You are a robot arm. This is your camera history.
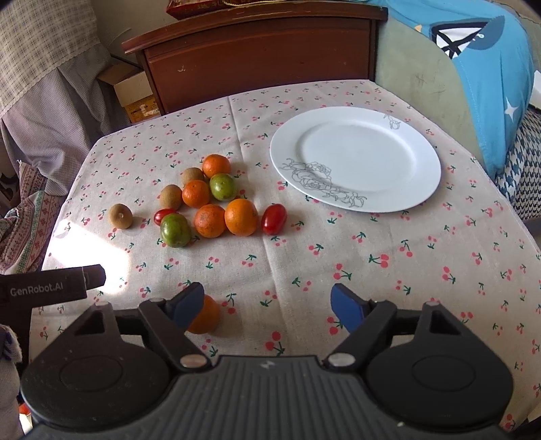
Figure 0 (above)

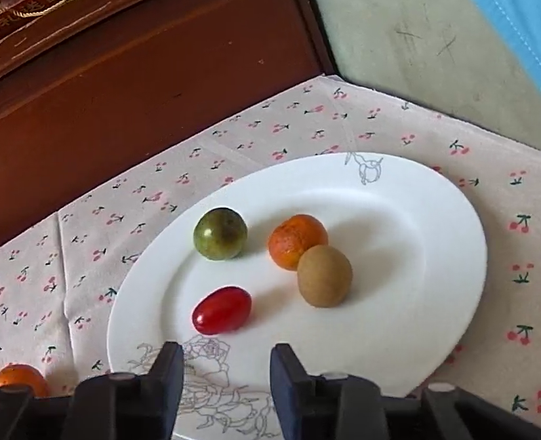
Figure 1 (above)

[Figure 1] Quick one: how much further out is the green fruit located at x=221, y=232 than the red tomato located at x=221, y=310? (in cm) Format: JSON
{"value_cm": 4.0}
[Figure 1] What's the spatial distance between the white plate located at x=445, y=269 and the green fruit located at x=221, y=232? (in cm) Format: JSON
{"value_cm": 12.4}
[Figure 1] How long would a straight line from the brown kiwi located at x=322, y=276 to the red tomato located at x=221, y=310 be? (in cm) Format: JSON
{"value_cm": 5.3}
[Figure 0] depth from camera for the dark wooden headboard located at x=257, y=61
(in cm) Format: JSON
{"value_cm": 39.0}
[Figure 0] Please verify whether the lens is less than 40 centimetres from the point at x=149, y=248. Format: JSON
{"value": true}
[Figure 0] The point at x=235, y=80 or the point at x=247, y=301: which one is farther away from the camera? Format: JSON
{"value": "point at x=235, y=80"}
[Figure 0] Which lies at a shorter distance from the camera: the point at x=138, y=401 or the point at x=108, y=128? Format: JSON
{"value": "point at x=138, y=401"}
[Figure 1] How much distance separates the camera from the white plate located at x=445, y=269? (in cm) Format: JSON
{"value_cm": 21.4}
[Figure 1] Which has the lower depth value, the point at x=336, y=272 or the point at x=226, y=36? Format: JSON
{"value": "point at x=336, y=272"}
